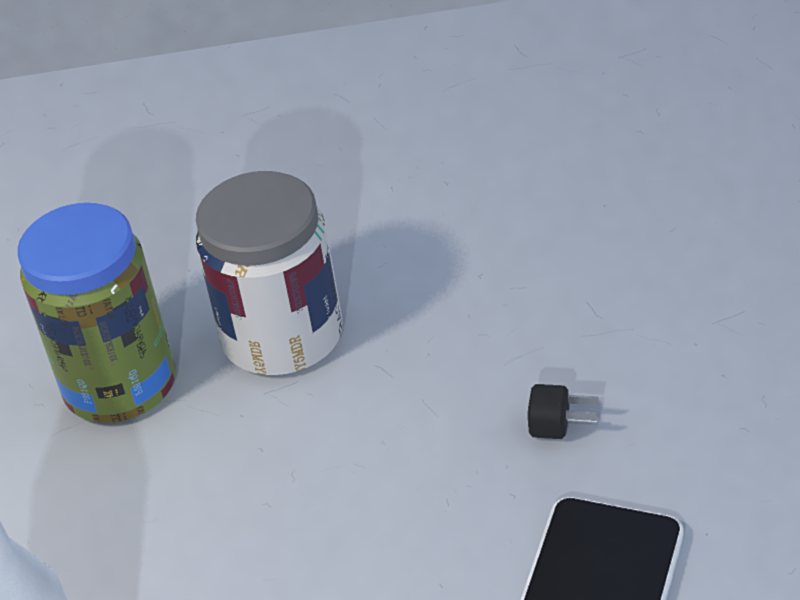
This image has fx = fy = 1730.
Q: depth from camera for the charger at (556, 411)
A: 103.4 centimeters.
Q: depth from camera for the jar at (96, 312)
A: 102.7 centimeters.
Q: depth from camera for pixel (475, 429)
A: 106.5 centimeters.
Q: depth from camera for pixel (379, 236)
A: 120.1 centimeters.
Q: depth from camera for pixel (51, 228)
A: 104.3 centimeters.
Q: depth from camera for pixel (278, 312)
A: 107.0 centimeters.
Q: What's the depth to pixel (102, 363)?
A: 105.6 centimeters.
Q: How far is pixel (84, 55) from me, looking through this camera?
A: 298.4 centimeters.
